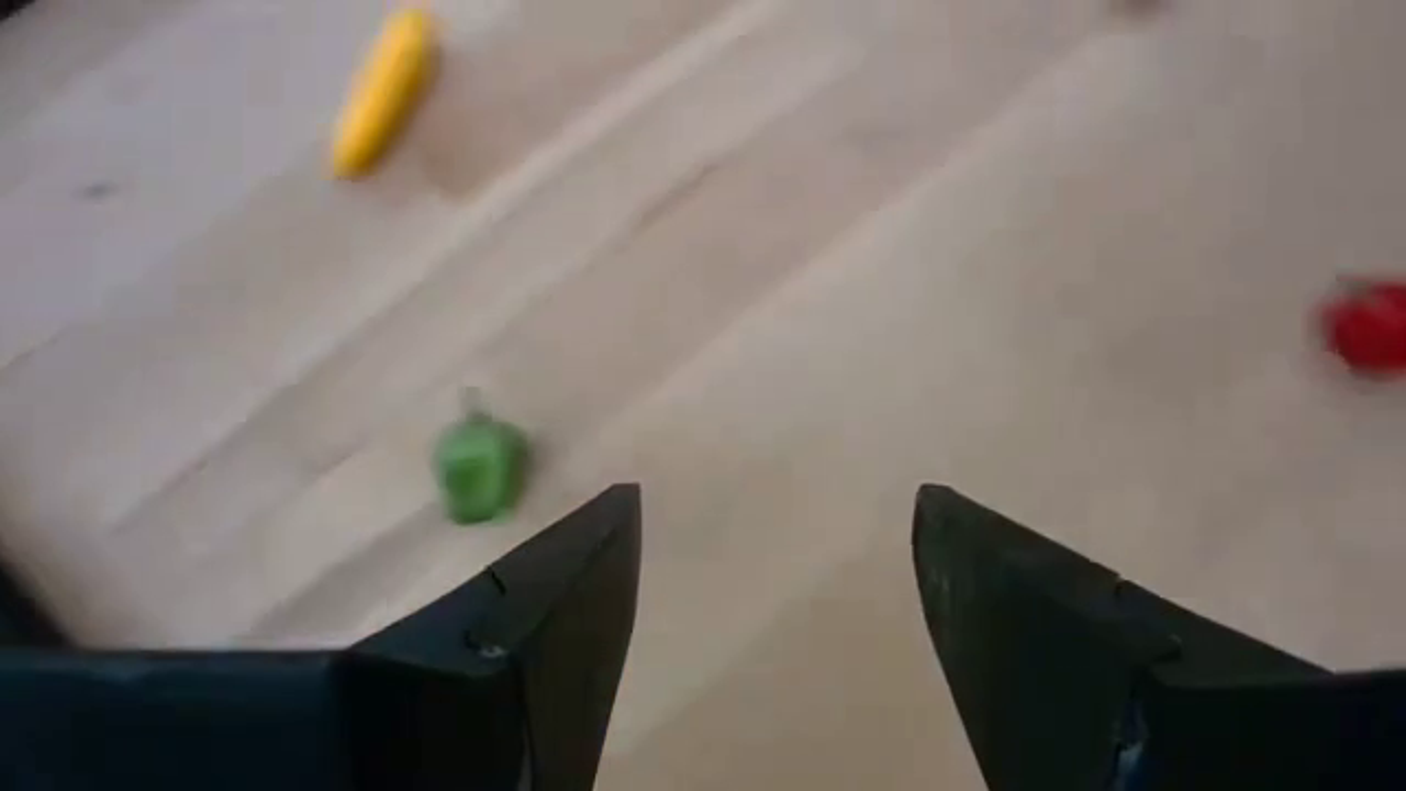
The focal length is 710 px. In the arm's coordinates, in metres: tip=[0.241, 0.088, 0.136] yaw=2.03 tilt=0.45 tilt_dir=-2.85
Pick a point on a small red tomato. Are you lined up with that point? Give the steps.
Small red tomato: at (1365, 317)
Spot straight below the gripper: (706, 497)
Offset right in the picture ≈ 0.245 m
Offset up in the picture ≈ 0.066 m
Picture right, in the arm's axes = (cos(yaw), sin(yaw)) = (cos(2.03), sin(2.03)) = (-0.443, 0.896)
Picture up, in the arm's axes = (-sin(yaw), cos(yaw)) = (-0.896, -0.443)
Move = offset right × picture right + offset up × picture up = 0.245 × (-0.443, 0.896) + 0.066 × (-0.896, -0.443) = (-0.168, 0.190) m
New position = tip + move = (0.241, 0.088) + (-0.168, 0.190) = (0.073, 0.278) m
Distance to move = √((-0.168)² + 0.190²) = 0.254 m
Lined up (within 0.02 m)? 0.254 ≥ 0.02, so no
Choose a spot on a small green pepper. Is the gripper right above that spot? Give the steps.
Small green pepper: at (480, 449)
Spot straight below the gripper: (706, 497)
Offset right in the picture ≈ -0.073 m
Offset up in the picture ≈ 0.016 m
Picture right, in the arm's axes = (cos(yaw), sin(yaw)) = (cos(2.03), sin(2.03)) = (-0.443, 0.896)
Picture up, in the arm's axes = (-sin(yaw), cos(yaw)) = (-0.896, -0.443)
Move = offset right × picture right + offset up × picture up = -0.073 × (-0.443, 0.896) + 0.016 × (-0.896, -0.443) = (0.018, -0.072) m
New position = tip + move = (0.241, 0.088) + (0.018, -0.072) = (0.259, 0.016) m
Distance to move = √(0.018² + (-0.072)²) = 0.074 m
Lined up (within 0.02 m)? 0.074 ≥ 0.02, so no
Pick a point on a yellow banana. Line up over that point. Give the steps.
Yellow banana: at (398, 67)
Spot straight below the gripper: (706, 497)
Offset right in the picture ≈ -0.105 m
Offset up in the picture ≈ 0.144 m
Picture right, in the arm's axes = (cos(yaw), sin(yaw)) = (cos(2.03), sin(2.03)) = (-0.443, 0.896)
Picture up, in the arm's axes = (-sin(yaw), cos(yaw)) = (-0.896, -0.443)
Move = offset right × picture right + offset up × picture up = -0.105 × (-0.443, 0.896) + 0.144 × (-0.896, -0.443) = (-0.083, -0.158) m
New position = tip + move = (0.241, 0.088) + (-0.083, -0.158) = (0.158, -0.070) m
Distance to move = √((-0.083)² + (-0.158)²) = 0.178 m
Lined up before moving (within 0.02 m)? 0.178 ≥ 0.02, so no
